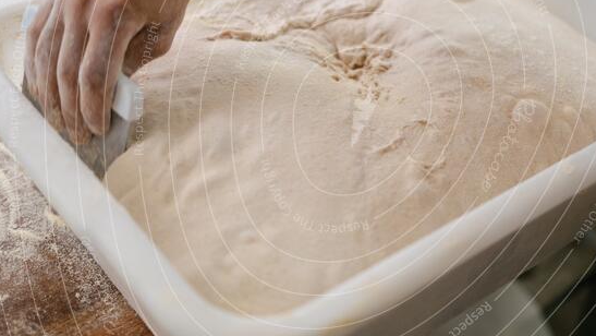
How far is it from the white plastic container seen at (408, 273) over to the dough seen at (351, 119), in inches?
7.2 inches.
